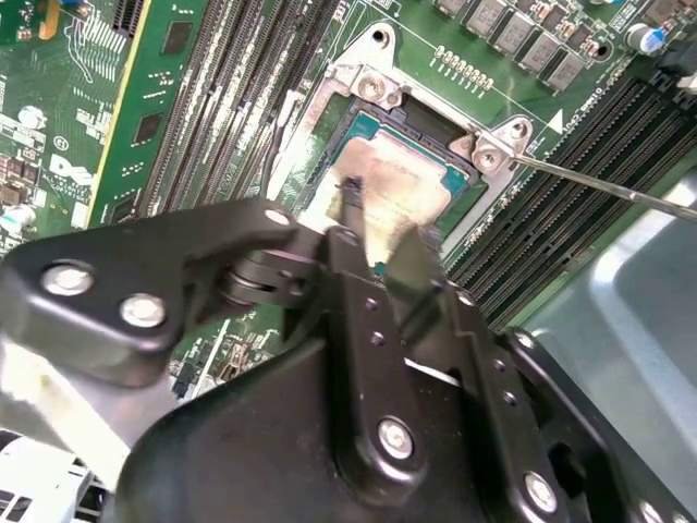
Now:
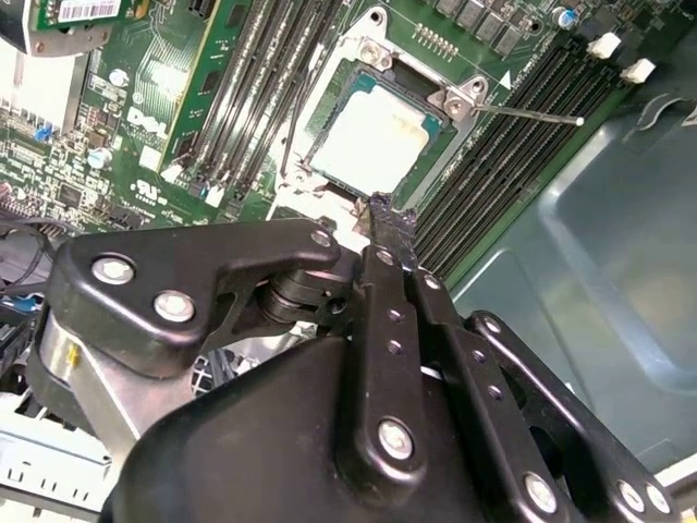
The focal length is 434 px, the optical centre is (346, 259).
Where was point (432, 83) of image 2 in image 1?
[457, 126]
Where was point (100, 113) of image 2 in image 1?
[13, 162]
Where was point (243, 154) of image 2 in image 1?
hidden
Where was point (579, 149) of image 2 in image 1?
[650, 209]
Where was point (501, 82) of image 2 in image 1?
[550, 124]
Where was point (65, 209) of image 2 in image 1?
out of view
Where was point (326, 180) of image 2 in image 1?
hidden
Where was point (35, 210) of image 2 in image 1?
out of view
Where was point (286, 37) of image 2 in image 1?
[255, 65]
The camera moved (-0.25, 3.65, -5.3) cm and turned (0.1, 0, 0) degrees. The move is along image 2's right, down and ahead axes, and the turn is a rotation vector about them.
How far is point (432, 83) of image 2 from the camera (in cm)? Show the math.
In image 1: (457, 126)
Lens distortion: small
Corrected for the turn = (457, 126) rotated by (-0.1, 0, 0) degrees = (457, 127)
Parallax in y = 127 - 83 = 44 px
Pixels from centre = 127 - 259 = -132 px
Depth = (focal length * move down - pixels from centre * move ahead) / parallax = (434 * 3.65 - (-132) * (-5.3)) / 44 = (1584.1 - 699.6) / 44 = 884.5 / 44 = 20.1 cm
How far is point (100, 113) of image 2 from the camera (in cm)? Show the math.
In image 1: (13, 162)
Lens distortion: small
Corrected for the turn = (13, 162) rotated by (-0.1, 0, 0) degrees = (13, 163)
Parallax in x = 13 - 100 = -87 px
Pixels from centre = 13 - 346 = -333 px
Depth = (focal length * move right - pixels from centre * move ahead) / parallax = (434 * (-0.25) - (-333) * (-5.3)) / (-87) = (-108.5 - 1764.9) / (-87) = -1873.4 / (-87) = 21.5 cm
